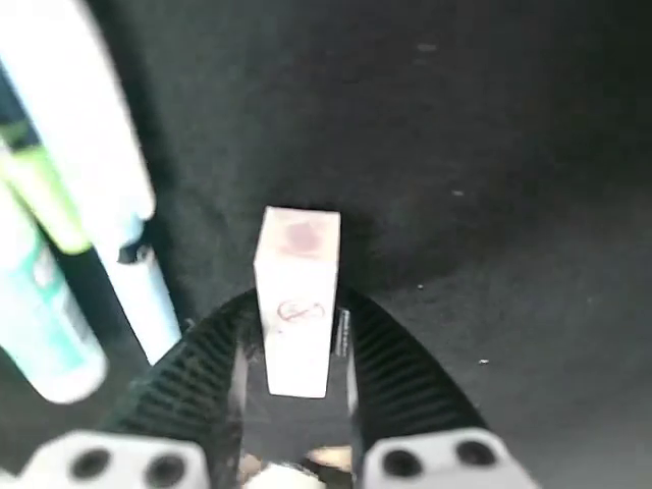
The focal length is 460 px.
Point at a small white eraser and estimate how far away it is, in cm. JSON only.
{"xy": [296, 301], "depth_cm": 10.8}
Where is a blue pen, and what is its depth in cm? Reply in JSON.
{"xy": [87, 132], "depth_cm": 8.3}
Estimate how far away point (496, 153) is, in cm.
8.8
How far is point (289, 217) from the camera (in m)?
0.10
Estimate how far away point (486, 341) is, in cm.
14.0
